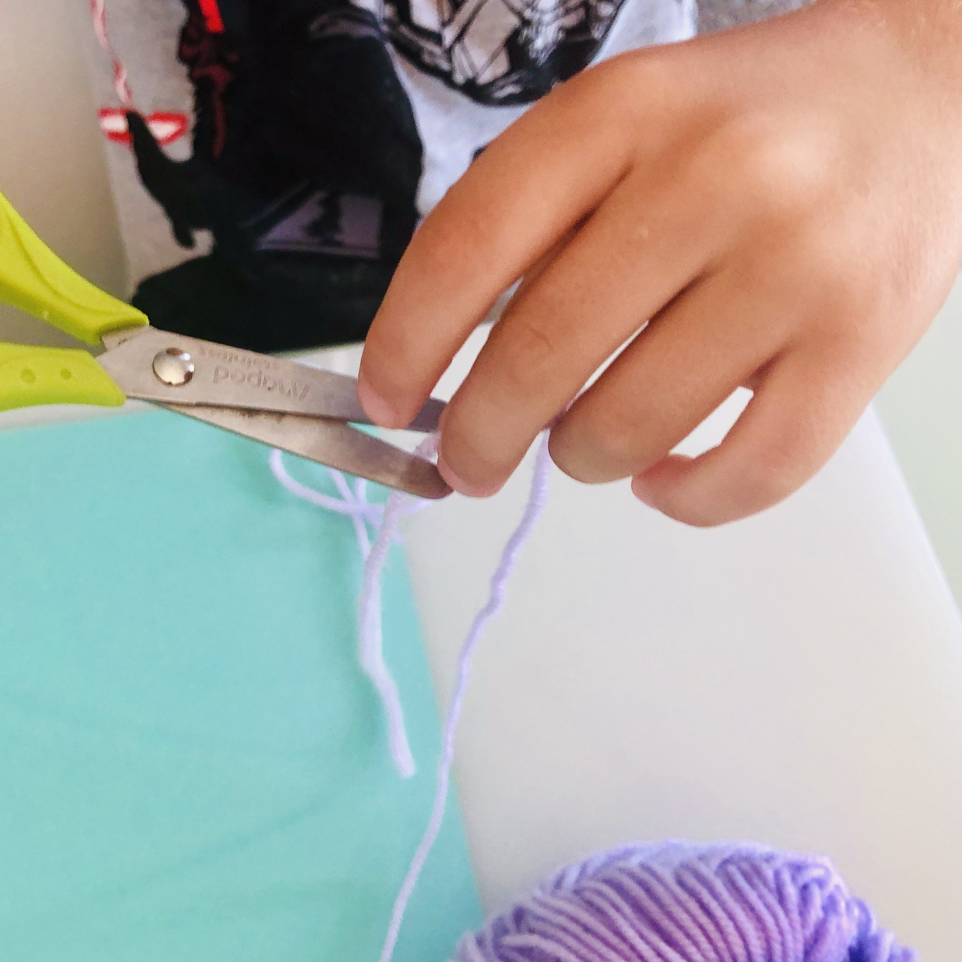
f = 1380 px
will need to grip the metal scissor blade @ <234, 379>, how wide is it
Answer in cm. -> Maybe 1.1 centimeters.
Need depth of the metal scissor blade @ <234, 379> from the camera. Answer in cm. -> Roughly 28.1 centimeters from the viewpoint.
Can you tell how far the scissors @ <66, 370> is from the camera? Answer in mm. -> That's 265 millimeters.
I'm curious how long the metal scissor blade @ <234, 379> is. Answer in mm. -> Around 70 millimeters, longest side.
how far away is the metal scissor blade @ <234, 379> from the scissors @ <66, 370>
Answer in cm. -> They're about 3.5 centimeters apart.
